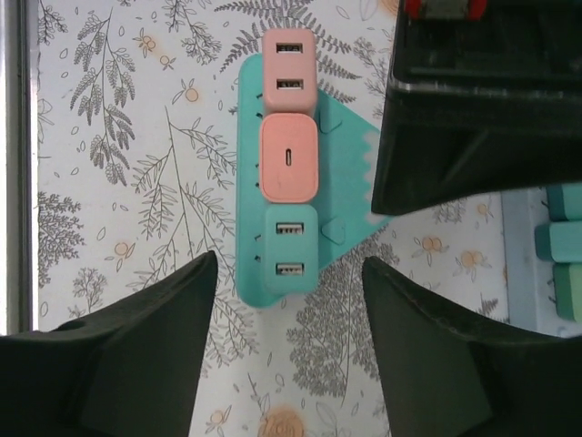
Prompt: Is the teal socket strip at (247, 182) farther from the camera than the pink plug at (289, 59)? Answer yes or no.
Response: yes

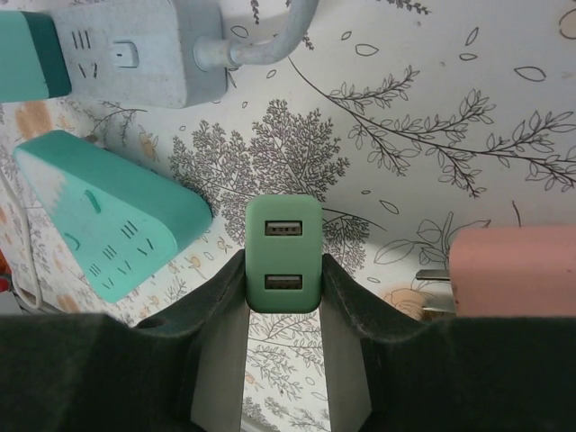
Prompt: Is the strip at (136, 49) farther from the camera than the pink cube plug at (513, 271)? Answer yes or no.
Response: yes

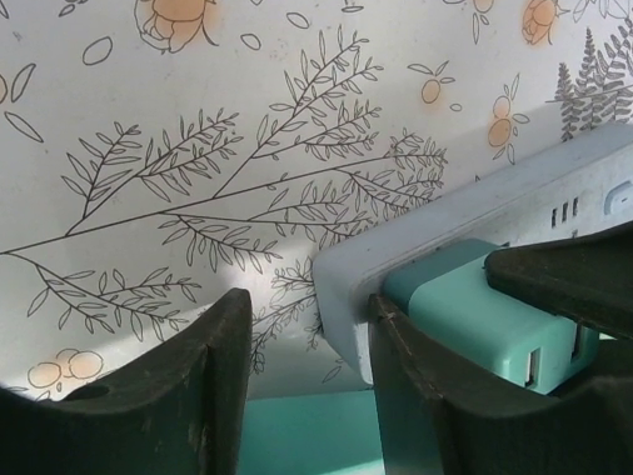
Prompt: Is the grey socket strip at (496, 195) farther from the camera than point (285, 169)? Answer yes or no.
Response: yes

